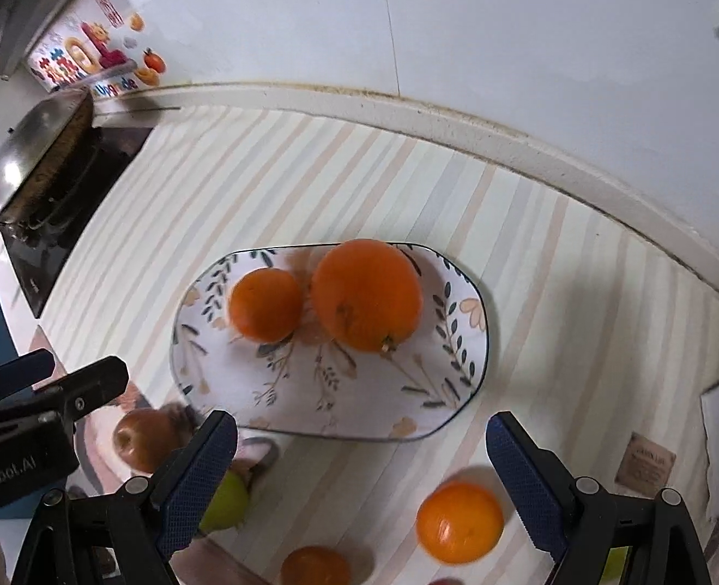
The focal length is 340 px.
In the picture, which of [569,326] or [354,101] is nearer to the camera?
[569,326]

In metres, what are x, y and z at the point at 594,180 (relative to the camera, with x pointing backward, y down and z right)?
(-0.267, -0.119, 0.237)

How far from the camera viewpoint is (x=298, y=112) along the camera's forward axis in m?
0.411

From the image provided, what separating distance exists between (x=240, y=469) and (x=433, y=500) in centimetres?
16.9

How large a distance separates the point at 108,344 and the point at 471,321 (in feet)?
1.340

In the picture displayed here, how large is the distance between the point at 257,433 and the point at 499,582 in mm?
252

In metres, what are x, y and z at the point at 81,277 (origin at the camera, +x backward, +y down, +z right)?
(-0.387, -0.035, -0.426)

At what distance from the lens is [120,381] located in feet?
0.410

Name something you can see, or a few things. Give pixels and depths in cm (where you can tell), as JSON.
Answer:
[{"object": "brown label", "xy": [645, 465]}, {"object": "green apple", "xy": [225, 503], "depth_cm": 20.9}, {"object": "larger orange", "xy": [367, 294], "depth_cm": 21.1}, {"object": "floral plate", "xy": [450, 388], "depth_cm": 24.0}, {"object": "steel wok", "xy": [30, 165]}]

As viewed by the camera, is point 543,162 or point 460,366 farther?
point 543,162

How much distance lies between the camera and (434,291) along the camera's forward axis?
0.275 m

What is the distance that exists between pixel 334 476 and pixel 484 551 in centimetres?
13.4

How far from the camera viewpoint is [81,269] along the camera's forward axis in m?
0.394

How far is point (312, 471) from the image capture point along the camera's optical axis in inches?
9.71

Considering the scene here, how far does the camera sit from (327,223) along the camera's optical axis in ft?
1.094

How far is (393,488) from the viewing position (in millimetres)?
232

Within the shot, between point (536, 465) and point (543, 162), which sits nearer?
point (536, 465)

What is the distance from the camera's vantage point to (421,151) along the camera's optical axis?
0.351 m
